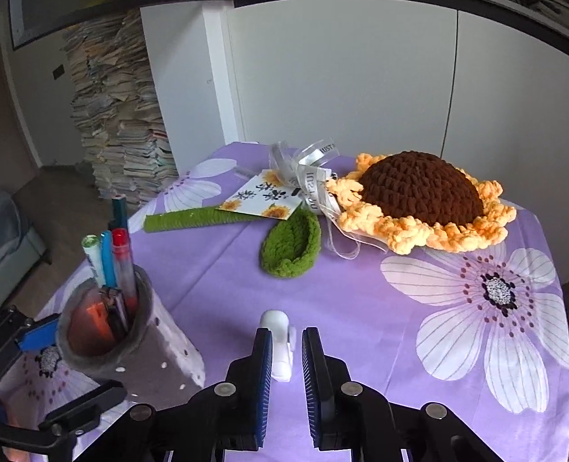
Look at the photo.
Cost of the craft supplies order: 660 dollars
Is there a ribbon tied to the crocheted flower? Yes, a sheer, pale ribbon is tied to it.
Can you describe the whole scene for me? A table covered with a purple floral cloth holds several items, including a crocheted flower, a small white object and a holder full of pens. Black gripper parts reach in from the bottom of the view. Behind the table are pale panels and a tall stack of papers.
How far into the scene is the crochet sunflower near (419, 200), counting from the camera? The depth is 23.0 cm.
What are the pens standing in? The pens are standing in a gray cup-like holder with light spots.
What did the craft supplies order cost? 660 dollars
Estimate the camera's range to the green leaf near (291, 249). Approximately 26.6 cm.
